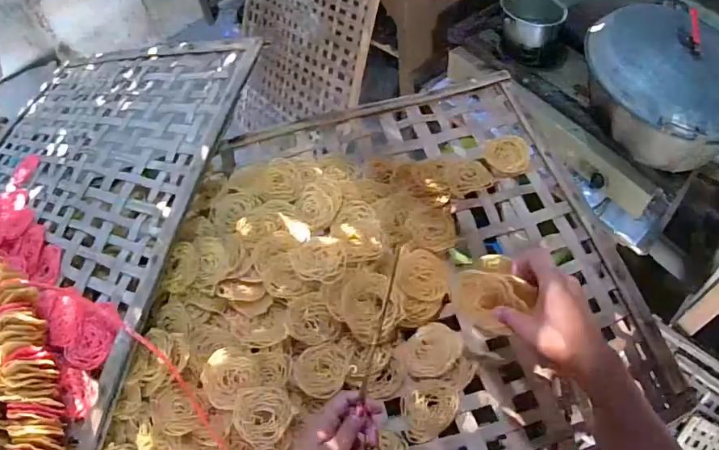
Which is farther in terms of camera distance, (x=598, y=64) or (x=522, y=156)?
(x=598, y=64)

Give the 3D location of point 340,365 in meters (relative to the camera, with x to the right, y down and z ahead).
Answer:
(-0.021, 0.157, 0.538)

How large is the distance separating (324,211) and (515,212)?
0.835ft

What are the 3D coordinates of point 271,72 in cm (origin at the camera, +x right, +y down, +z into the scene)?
(-30.4, -52.0, 163.0)

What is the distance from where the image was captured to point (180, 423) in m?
0.498

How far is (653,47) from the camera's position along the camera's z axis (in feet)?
2.949

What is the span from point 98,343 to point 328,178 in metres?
0.375

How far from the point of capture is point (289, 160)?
685 mm

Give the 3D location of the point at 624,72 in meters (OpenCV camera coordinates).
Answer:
(0.553, -0.302, 0.888)

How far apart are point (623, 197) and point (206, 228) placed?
0.938m

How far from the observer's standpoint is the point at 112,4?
1861 mm

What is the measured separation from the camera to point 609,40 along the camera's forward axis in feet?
3.067

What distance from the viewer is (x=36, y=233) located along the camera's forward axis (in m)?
0.624

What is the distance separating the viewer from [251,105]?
69.37 inches

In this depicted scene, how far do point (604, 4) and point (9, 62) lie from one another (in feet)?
7.448

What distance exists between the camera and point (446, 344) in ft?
1.769

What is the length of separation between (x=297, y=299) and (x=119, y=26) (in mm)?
1984

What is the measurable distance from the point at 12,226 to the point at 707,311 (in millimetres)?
1344

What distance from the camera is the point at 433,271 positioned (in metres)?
0.586
